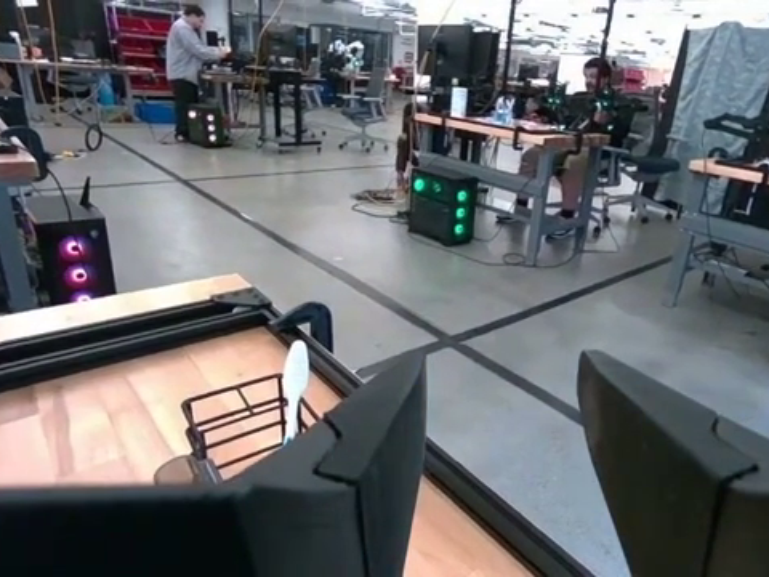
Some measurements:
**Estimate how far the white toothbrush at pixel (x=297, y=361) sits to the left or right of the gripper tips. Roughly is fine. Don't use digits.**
Ten centimetres to the left

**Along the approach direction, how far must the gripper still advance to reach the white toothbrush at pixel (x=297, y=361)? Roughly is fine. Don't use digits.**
Seventeen centimetres

